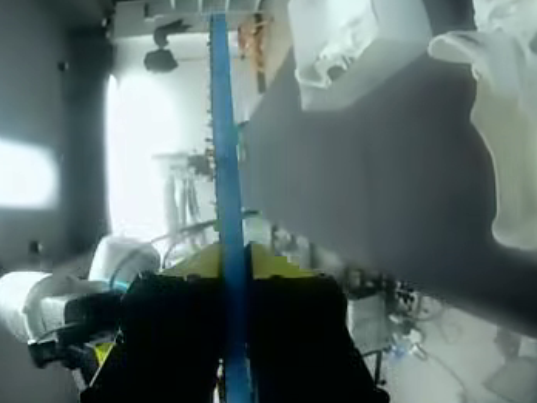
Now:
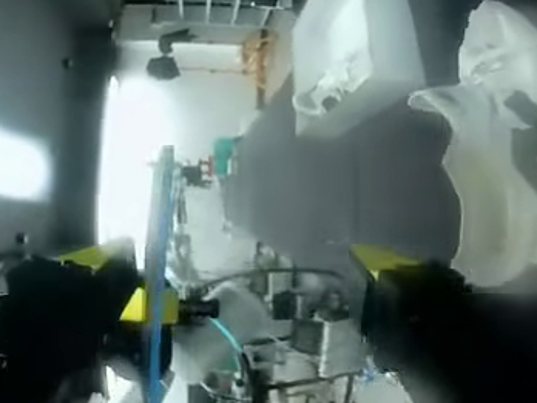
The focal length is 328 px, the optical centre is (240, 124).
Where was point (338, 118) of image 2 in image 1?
[345, 88]
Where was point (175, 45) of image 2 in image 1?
[170, 37]
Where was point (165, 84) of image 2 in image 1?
[164, 76]
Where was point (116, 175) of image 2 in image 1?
[124, 173]
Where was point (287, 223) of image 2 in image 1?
[301, 203]
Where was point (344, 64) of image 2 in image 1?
[347, 29]
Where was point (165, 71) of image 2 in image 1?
[163, 64]
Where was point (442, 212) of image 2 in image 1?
[466, 175]
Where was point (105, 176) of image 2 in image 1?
[113, 176]
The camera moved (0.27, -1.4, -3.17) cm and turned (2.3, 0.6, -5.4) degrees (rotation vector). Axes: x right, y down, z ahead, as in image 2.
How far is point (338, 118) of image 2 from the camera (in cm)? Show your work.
Same point in image 1: (345, 88)
Lens distortion: small
Without the rotation = (345, 88) rotated by (-2.3, -0.6, 5.4) degrees = (343, 111)
Disparity in y = 111 − 118 = -7 px, too small to triangulate
Depth by eye ≈ 63.5 cm
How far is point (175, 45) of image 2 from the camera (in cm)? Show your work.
Same point in image 1: (170, 37)
Lens distortion: small
Without the rotation = (170, 37) rotated by (-2.3, -0.6, 5.4) degrees = (175, 44)
Disparity in y = 44 − 45 = -1 px, too small to triangulate
Depth by eye ≈ 508.5 cm
